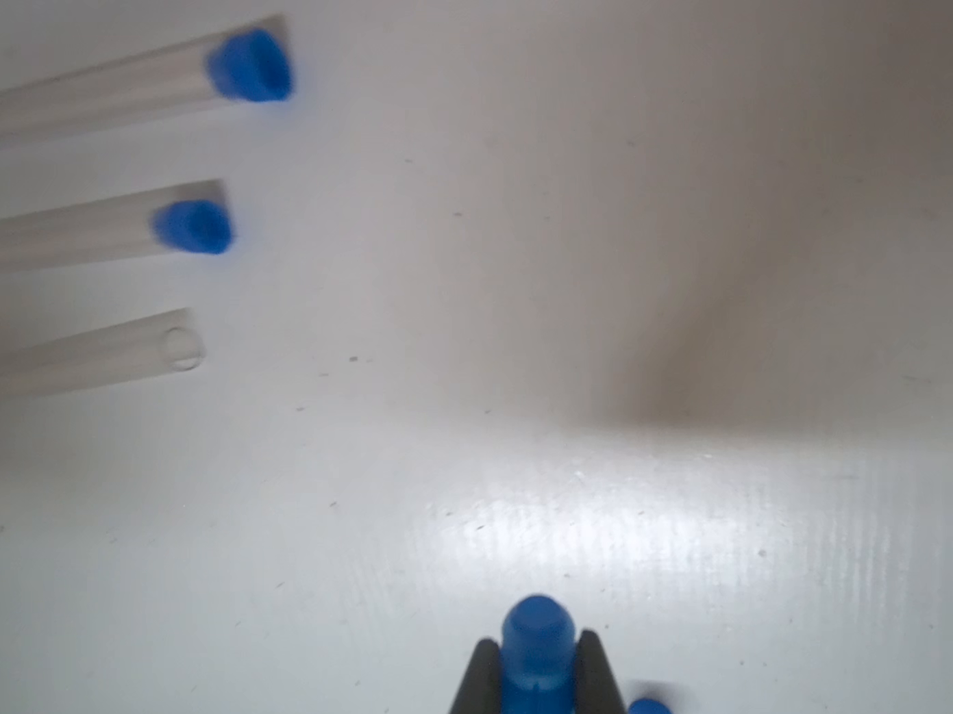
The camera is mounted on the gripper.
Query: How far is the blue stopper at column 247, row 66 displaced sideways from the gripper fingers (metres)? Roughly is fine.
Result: That's 0.08 metres to the left.
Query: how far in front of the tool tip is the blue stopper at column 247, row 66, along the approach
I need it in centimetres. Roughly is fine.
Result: 9 centimetres.
